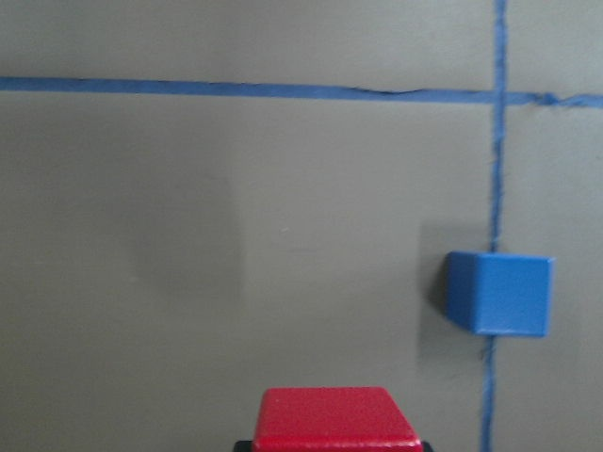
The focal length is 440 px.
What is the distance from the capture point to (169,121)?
31.5cm

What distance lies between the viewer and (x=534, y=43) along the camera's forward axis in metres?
0.326

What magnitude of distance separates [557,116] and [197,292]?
11.65 inches

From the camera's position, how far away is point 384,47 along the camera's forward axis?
0.322m

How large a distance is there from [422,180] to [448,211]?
0.030 m

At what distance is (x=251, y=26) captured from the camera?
31.8 centimetres

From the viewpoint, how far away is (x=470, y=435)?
0.320m

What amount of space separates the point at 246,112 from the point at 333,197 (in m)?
0.088

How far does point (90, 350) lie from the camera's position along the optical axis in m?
0.311

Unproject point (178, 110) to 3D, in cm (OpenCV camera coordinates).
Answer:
(-8.9, -8.5, 31.5)

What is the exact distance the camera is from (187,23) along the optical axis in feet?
1.039

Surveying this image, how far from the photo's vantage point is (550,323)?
325 millimetres

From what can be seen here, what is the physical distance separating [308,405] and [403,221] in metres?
0.194

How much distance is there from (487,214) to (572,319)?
102 millimetres

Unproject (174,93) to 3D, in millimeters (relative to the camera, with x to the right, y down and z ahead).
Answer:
(-91, -97, 315)

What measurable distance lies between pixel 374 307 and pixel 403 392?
0.065m

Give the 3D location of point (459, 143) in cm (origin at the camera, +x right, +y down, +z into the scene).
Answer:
(11.6, -6.3, 32.3)

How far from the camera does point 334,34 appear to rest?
0.321m
